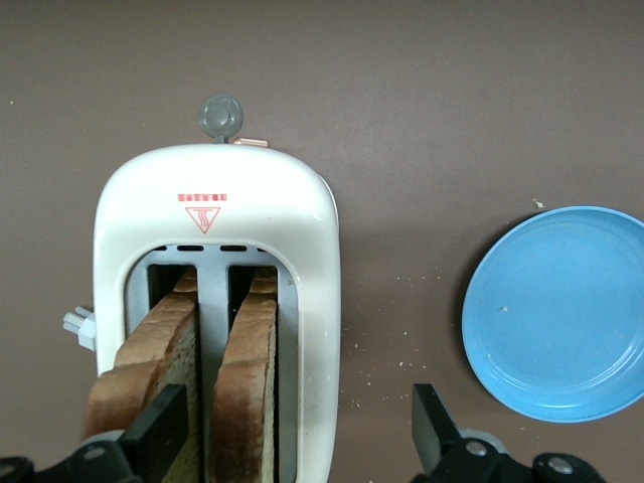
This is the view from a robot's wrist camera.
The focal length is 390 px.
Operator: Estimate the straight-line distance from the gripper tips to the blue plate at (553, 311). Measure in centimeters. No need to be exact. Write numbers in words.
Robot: Thirty centimetres.
